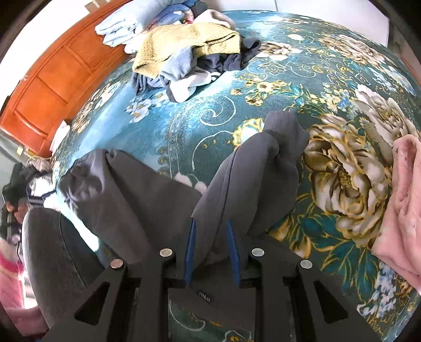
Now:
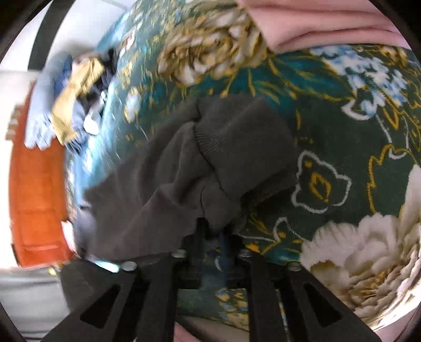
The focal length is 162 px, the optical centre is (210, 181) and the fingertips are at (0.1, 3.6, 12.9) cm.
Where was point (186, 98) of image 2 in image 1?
[308, 216]
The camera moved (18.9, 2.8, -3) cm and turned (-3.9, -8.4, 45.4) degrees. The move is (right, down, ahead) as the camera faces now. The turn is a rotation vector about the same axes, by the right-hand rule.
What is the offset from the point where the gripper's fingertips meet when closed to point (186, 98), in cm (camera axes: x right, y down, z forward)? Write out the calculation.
In image 1: (308, 216)
Lens distortion: too large to triangulate
Depth ~ 20.1 cm
Right of the camera ~ -3.3 cm
Down from the camera ~ -11.4 cm
From the fingertips = (right, down, depth) - fingertips = (-3.3, -11.4, 20.1) - (0.1, 3.6, 12.9) = (-3.4, -15.0, 7.2) cm
Would closing now pinch that exact spot? no
